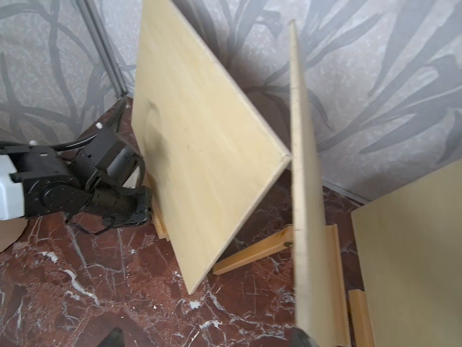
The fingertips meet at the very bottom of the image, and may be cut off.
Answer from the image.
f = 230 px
### In 3D, how far are the fingertips from the thin plywood board at [216, 155]?
~0.212 m.

